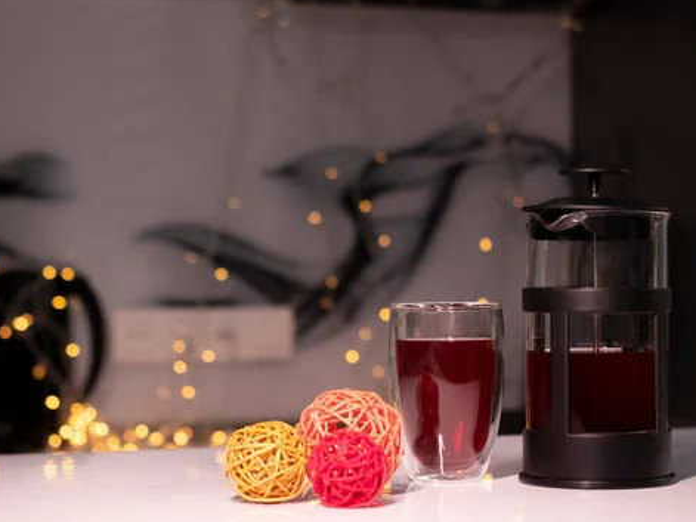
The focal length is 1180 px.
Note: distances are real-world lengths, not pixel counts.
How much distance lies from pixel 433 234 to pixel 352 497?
1.00 m

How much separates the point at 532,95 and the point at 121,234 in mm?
698

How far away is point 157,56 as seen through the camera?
70.1 inches

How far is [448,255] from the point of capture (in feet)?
6.15

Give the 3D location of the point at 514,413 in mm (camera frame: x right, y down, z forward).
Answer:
(262, 238, 1849)

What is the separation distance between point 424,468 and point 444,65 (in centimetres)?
100

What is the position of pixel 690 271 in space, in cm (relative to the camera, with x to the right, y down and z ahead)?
(56, 2, 192)

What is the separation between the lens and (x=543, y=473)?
1003mm

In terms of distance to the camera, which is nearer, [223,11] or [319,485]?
[319,485]

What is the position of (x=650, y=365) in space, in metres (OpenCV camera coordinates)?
(0.26, 0.09, 1.00)

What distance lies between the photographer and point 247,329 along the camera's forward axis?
1789mm

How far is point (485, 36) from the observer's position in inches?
75.2

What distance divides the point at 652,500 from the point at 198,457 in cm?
49

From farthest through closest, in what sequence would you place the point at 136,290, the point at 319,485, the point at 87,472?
the point at 136,290 > the point at 87,472 > the point at 319,485

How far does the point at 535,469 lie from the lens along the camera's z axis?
1010mm

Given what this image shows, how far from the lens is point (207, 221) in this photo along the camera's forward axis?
1.78 meters

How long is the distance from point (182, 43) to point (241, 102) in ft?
0.41

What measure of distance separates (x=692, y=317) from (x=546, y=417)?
99 cm

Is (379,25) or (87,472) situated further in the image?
(379,25)

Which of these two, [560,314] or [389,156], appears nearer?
[560,314]

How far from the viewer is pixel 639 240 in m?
1.02

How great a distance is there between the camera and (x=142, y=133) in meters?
1.77

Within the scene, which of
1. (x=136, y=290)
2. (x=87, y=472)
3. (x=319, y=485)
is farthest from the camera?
(x=136, y=290)
